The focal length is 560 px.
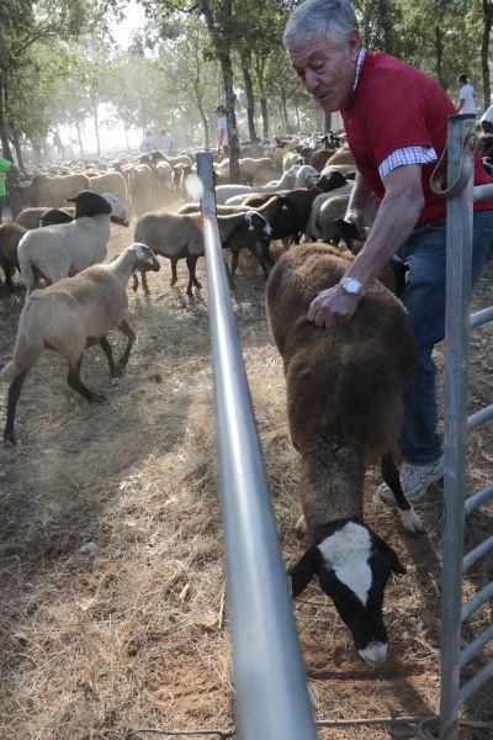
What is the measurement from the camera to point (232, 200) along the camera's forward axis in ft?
34.7

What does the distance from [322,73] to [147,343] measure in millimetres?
5104

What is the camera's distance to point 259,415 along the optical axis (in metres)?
4.71

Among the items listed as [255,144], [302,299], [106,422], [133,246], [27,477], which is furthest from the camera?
[255,144]

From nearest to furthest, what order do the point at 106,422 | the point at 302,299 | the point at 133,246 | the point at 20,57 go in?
the point at 302,299 → the point at 106,422 → the point at 133,246 → the point at 20,57

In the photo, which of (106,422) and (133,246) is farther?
(133,246)

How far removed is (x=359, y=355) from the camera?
2709 mm

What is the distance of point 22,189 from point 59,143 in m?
57.5

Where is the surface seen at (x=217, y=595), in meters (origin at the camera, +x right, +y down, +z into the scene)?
(-0.15, 1.15, 2.90)

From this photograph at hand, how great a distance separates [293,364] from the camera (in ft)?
9.45

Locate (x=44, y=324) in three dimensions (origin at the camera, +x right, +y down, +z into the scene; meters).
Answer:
(-1.78, -0.40, 4.98)

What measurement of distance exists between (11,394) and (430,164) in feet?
13.3

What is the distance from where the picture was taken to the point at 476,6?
22203 mm

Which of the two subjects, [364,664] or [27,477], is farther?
[27,477]

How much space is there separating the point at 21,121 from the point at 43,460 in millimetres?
21317

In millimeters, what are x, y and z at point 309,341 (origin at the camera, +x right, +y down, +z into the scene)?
(329, -150, 2924)

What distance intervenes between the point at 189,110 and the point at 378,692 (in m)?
86.9

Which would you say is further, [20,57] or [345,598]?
[20,57]

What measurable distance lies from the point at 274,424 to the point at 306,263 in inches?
61.4

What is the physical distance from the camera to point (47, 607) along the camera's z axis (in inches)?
116

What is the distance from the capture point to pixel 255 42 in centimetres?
1509

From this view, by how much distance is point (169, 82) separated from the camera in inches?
2061

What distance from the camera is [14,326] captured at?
775cm
